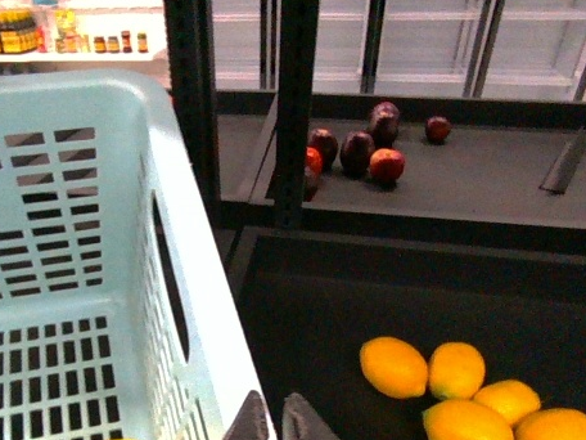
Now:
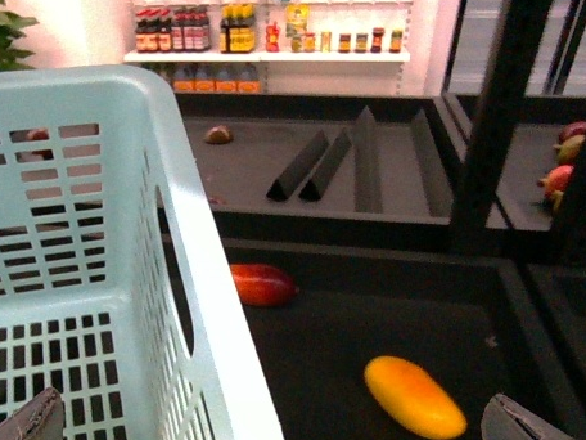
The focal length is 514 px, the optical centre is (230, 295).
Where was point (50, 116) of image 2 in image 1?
[46, 120]
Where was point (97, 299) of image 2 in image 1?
[93, 302]
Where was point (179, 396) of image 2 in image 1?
[175, 403]
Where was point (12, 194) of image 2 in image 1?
[8, 199]
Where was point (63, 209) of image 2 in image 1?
[59, 213]
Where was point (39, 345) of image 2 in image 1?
[36, 349]
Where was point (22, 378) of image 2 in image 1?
[19, 382]
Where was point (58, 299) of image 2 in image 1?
[54, 302]
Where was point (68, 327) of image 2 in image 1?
[65, 331]
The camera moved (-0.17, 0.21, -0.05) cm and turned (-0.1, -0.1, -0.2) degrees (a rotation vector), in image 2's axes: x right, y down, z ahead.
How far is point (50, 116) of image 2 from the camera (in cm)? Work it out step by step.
Match in image 1: (46, 120)
Lens distortion: small
Corrected for the turn = (46, 120) rotated by (0.1, 0.1, 0.2) degrees = (48, 118)
Parallax in x = 48 − 50 = -2 px, too small to triangulate
Depth by eye ≈ 31.5 cm
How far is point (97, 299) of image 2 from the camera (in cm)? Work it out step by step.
Match in image 1: (93, 302)
Lens distortion: small
Corrected for the turn = (93, 302) rotated by (0.1, 0.1, 0.2) degrees = (94, 301)
Parallax in x = 94 − 97 = -3 px, too small to triangulate
Depth by eye ≈ 43.8 cm
